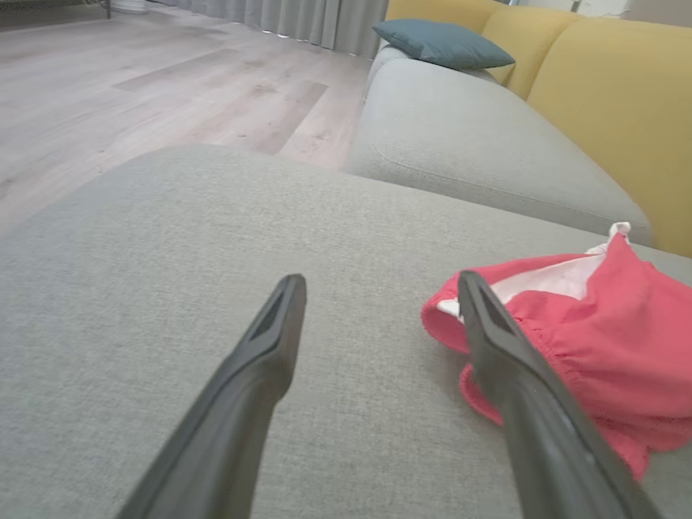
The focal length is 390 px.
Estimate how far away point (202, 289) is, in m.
0.246
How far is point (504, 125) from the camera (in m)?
0.881
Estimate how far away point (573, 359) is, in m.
0.178
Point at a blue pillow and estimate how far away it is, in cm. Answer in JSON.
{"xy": [439, 43], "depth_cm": 156.5}
